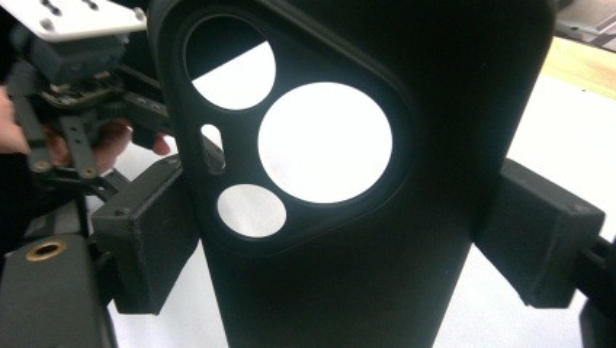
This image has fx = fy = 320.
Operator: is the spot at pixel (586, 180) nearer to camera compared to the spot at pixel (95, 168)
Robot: No
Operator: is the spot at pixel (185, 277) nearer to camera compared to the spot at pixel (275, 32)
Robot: No
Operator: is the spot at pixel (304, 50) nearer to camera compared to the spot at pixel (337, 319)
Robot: Yes
